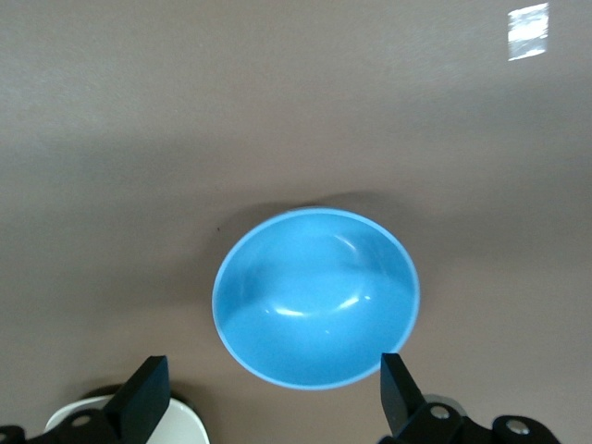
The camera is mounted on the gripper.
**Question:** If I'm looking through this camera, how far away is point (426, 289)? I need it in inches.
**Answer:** About 11.7 inches.

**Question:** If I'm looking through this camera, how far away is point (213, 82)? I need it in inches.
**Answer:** About 9.4 inches.

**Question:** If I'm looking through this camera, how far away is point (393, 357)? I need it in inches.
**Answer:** About 5.6 inches.

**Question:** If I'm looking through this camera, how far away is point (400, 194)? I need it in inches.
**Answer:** About 10.6 inches.

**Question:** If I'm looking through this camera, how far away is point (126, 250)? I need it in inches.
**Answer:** About 10.7 inches.

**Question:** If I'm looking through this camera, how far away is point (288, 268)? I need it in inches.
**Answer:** About 10.8 inches.

